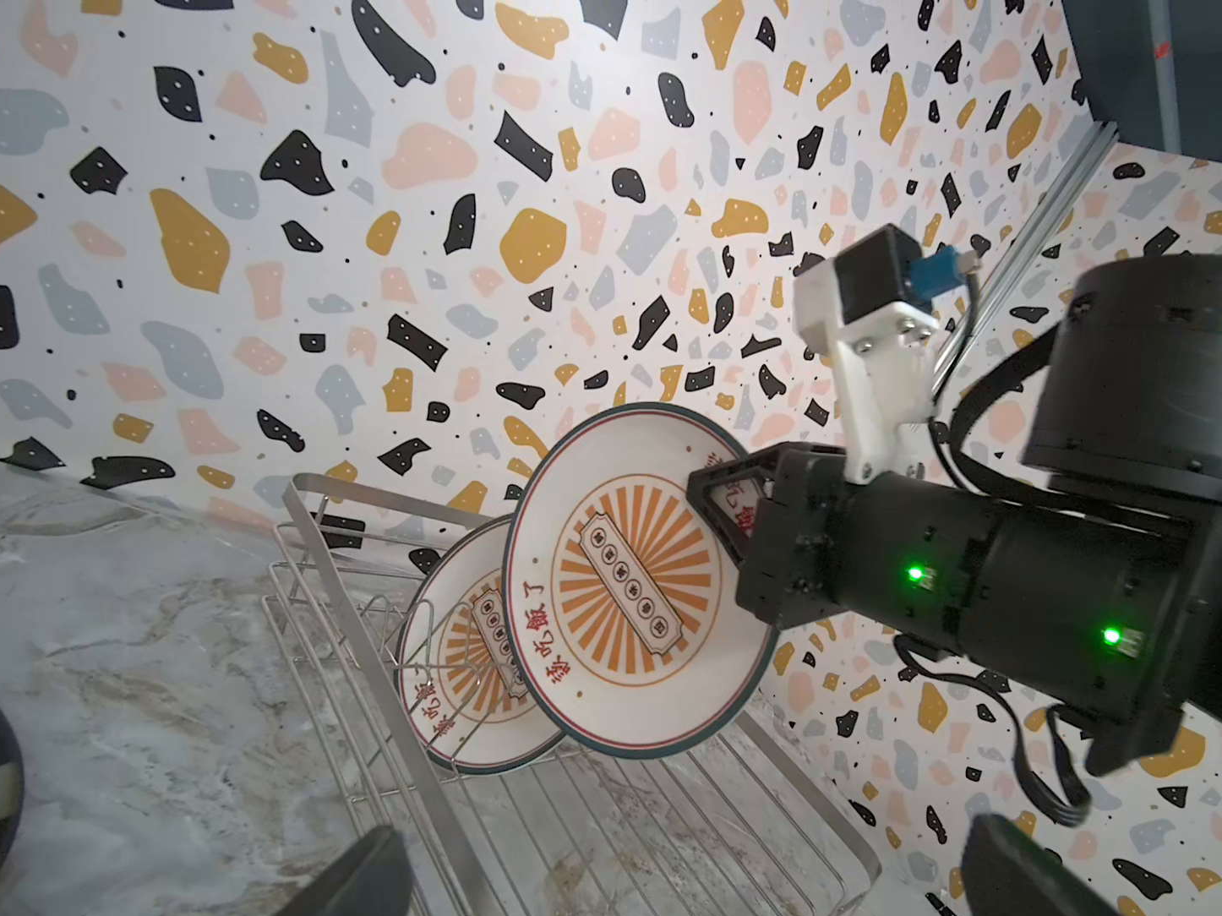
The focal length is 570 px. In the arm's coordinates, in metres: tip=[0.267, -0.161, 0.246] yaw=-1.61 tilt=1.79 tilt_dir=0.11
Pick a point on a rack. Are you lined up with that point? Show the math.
Rack: pixel (674, 843)
Going straight down, the gripper lands: below the image
Error right in the image ≈ 0.145 m
Error up in the image ≈ 0.345 m
Image right, in the arm's axes = (cos(yaw), sin(yaw)) = (cos(-1.61), sin(-1.61)) = (-0.039, -0.999)
Image up, in the arm's axes = (-sin(yaw), cos(yaw)) = (0.999, -0.039)
Move = error right × image right + error up × image up = 0.145 × (-0.039, -0.999) + 0.345 × (0.999, -0.039) = (0.339, -0.158) m
Target = tip + move = (0.267, -0.161) + (0.339, -0.158) = (0.606, -0.319) m
Distance to move = √(0.339² + (-0.158)²) = 0.374 m
Lined up (within 0.02 m)? 0.374 ≥ 0.02, so no
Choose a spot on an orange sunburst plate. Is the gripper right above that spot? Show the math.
Orange sunburst plate: pixel (630, 580)
Going straight down, the gripper lands: below the image
Error right in the image ≈ -0.011 m
Error up in the image ≈ 0.231 m
Image right, in the arm's axes = (cos(yaw), sin(yaw)) = (cos(-1.61), sin(-1.61)) = (-0.039, -0.999)
Image up, in the arm's axes = (-sin(yaw), cos(yaw)) = (0.999, -0.039)
Move = error right × image right + error up × image up = -0.011 × (-0.039, -0.999) + 0.231 × (0.999, -0.039) = (0.231, 0.002) m
Target = tip + move = (0.267, -0.161) + (0.231, 0.002) = (0.498, -0.159) m
Distance to move = √(0.231² + 0.002²) = 0.231 m
Lined up (within 0.02 m)? 0.231 ≥ 0.02, so no
